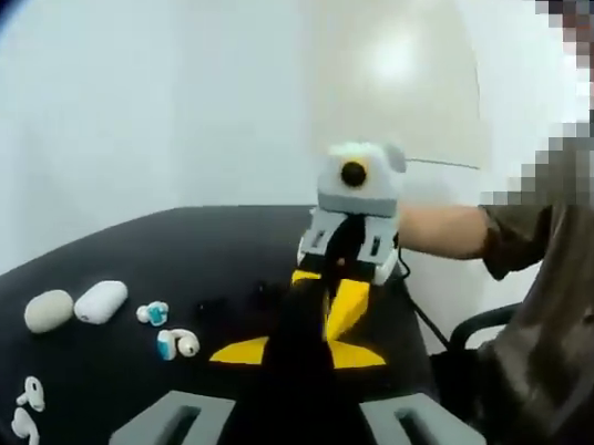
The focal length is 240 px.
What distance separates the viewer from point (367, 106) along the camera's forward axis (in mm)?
650

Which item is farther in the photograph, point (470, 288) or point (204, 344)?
point (470, 288)

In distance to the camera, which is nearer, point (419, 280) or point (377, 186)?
point (377, 186)

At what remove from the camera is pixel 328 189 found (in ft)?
0.699

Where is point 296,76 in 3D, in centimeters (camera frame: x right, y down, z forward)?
(-0.3, -46.9, 65.2)

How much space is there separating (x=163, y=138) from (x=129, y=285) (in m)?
0.686

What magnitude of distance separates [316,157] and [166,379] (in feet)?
2.293

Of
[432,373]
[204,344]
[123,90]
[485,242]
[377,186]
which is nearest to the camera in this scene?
[432,373]

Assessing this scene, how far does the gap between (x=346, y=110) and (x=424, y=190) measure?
1.195 ft

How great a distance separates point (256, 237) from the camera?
0.372 metres

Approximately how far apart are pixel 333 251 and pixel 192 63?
88.7 cm

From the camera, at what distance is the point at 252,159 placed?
0.746 metres

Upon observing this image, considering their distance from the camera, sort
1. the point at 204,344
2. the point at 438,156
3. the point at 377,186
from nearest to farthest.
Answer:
1. the point at 204,344
2. the point at 377,186
3. the point at 438,156

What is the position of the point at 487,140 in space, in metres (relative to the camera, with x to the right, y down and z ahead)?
(0.666, -0.301, 0.587)

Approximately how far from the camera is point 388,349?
4.82 inches

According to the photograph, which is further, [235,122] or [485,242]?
[235,122]

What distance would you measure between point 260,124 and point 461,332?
776 mm

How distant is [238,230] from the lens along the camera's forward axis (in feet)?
1.376

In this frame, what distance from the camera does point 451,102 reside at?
58.6 centimetres

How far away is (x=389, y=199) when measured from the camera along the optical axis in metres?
0.196

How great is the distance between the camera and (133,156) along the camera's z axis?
1.930ft

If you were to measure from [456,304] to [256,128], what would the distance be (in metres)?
0.969

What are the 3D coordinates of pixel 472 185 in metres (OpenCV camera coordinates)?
(0.612, -0.137, 0.646)
